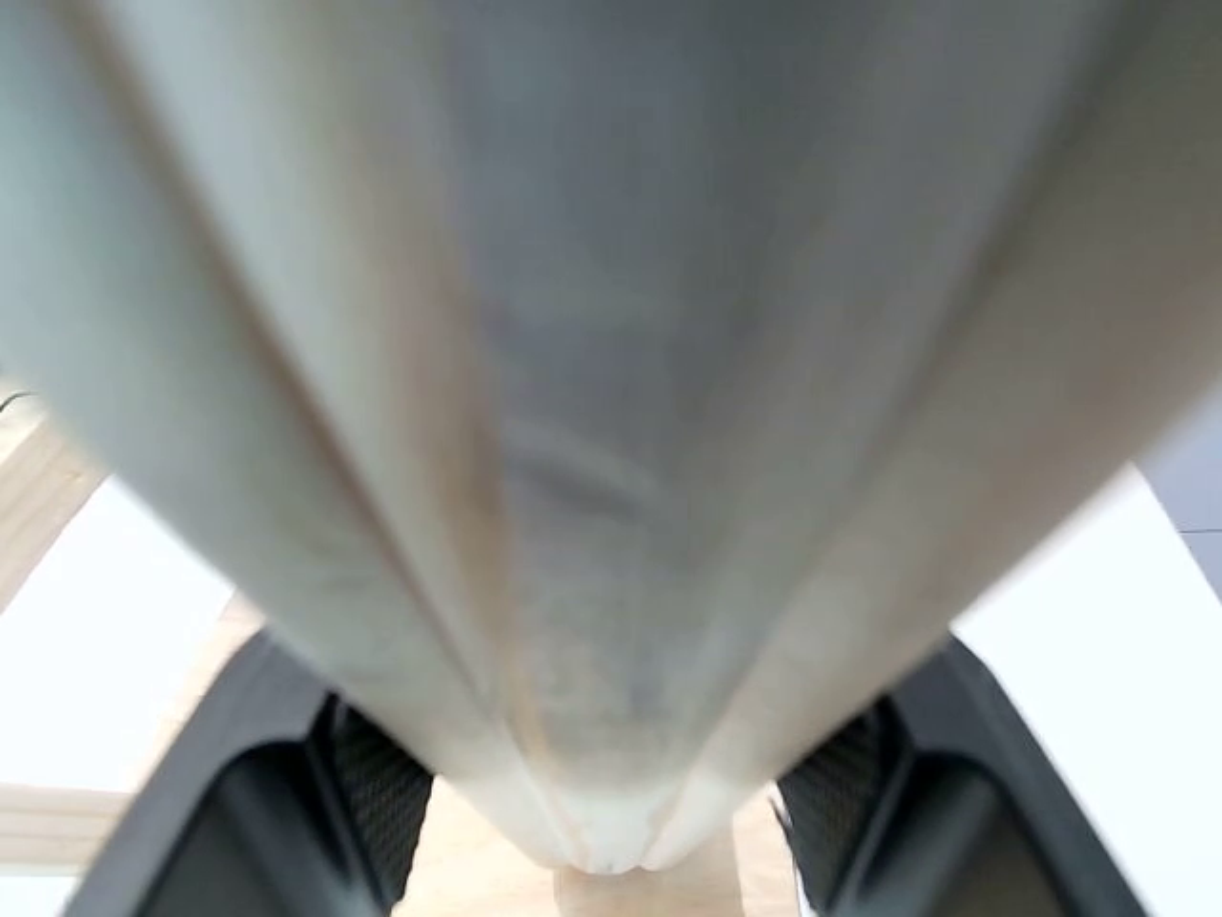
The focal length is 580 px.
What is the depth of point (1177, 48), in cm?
3.0
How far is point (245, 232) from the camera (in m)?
0.035
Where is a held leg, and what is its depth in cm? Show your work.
Position in the image: (613, 384)
Edges: (79, 437), (1159, 437)
Apparent span = 1159 − 79 = 1080 px
Real span ≈ 7.2 cm
Distance = focal length × real span ÷ apparent span = 580 × 7.2 ÷ 1080 = 3.9 cm
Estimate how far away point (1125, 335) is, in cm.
3.5
